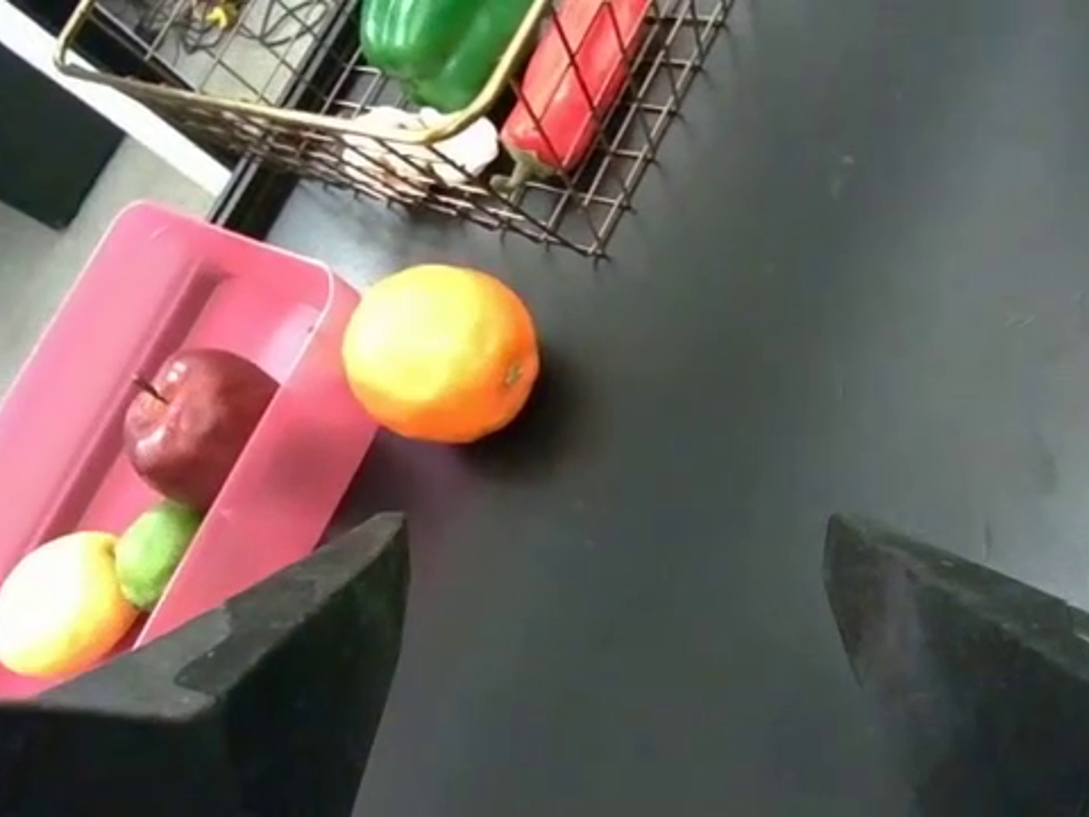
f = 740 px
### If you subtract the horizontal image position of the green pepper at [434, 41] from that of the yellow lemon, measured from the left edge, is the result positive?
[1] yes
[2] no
2

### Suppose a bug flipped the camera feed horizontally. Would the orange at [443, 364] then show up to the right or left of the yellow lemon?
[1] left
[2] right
1

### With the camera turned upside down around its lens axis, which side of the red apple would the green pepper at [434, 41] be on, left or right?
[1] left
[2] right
1

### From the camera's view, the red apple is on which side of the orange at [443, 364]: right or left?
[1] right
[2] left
2

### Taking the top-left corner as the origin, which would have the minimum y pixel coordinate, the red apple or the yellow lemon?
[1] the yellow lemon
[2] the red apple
2

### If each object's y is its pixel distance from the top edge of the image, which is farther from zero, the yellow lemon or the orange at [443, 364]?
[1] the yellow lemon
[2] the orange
1

